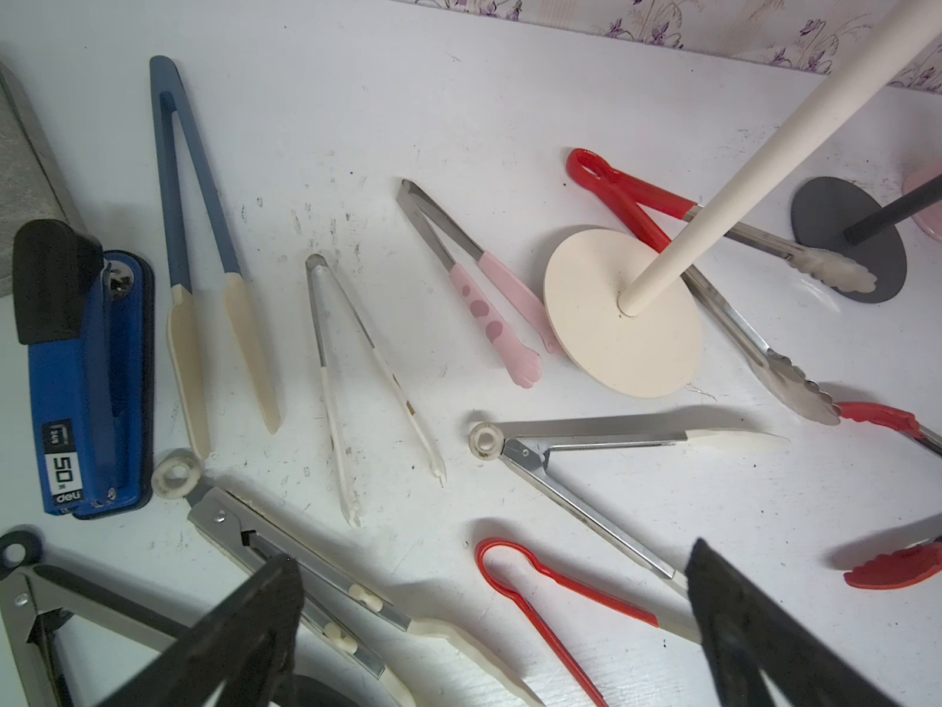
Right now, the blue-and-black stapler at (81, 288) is 27 centimeters from the gripper tips.
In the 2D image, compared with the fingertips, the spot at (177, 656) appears lower.
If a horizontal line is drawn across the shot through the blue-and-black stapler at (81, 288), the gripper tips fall below it.
